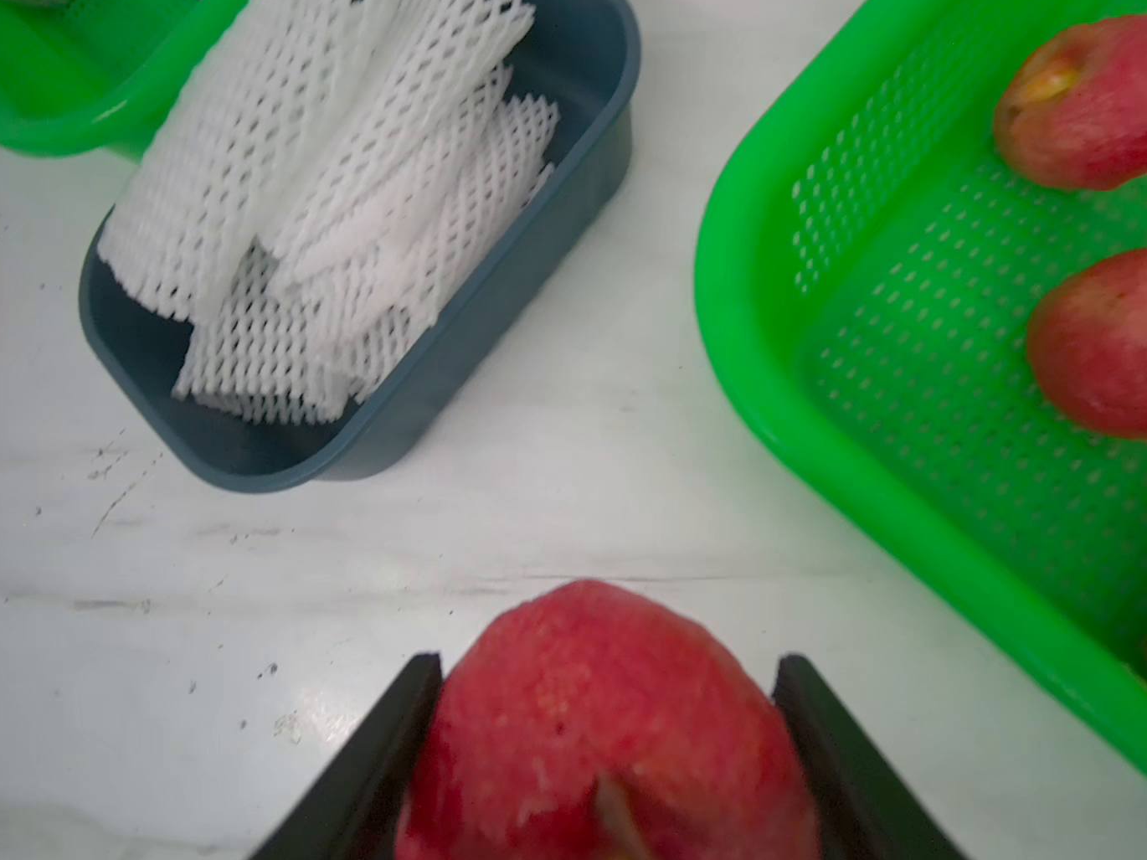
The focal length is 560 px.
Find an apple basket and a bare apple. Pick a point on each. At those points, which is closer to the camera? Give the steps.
Apple basket: at (735, 314), depth ≈ 15.7 cm
Bare apple: at (604, 733), depth ≈ 7.0 cm
Compare the depths: 7.0 < 15.7
Closer: bare apple
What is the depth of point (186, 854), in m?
0.233
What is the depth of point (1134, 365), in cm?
17.6
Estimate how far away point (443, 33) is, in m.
0.216
